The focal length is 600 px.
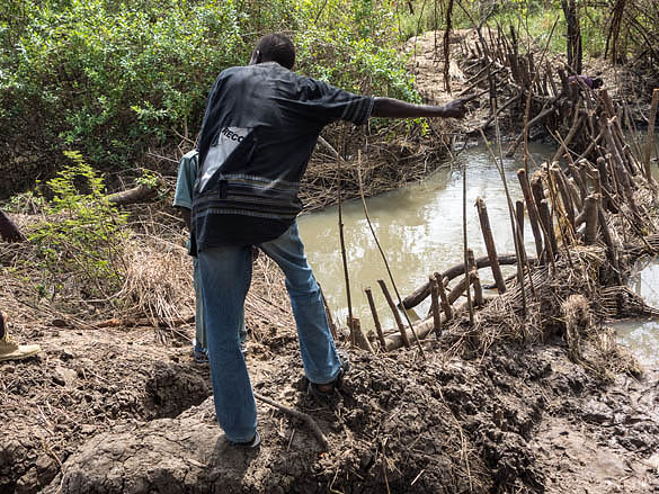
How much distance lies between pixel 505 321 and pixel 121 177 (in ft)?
16.7

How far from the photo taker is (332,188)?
7707 millimetres

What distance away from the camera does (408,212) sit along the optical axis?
7.42 meters

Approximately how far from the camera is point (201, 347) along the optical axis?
351 cm

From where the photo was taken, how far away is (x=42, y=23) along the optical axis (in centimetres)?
689

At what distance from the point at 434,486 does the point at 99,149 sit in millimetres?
6068

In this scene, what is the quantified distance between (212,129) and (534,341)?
258cm

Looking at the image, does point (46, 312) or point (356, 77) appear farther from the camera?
point (356, 77)

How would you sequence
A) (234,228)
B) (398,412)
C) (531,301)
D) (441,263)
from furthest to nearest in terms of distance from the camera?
1. (441,263)
2. (531,301)
3. (398,412)
4. (234,228)

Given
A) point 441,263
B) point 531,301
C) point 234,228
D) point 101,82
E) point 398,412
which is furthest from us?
point 101,82

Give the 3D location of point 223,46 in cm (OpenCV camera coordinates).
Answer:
(-128, -242, 719)

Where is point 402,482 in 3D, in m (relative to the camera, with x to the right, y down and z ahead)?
(0.29, 0.95, 2.43)

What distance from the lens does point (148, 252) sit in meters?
4.72

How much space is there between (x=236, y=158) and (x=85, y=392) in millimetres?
1764

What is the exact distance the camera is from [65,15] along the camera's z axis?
678 cm

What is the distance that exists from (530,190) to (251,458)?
2.51 metres

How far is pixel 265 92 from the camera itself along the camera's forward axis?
215 centimetres

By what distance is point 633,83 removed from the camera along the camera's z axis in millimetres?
10159

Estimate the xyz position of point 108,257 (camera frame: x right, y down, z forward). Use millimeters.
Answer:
(-1640, 75, 4382)

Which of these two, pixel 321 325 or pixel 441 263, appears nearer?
pixel 321 325

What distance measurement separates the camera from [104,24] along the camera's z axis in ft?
22.7

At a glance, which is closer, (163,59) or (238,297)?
(238,297)

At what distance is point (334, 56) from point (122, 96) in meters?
2.67
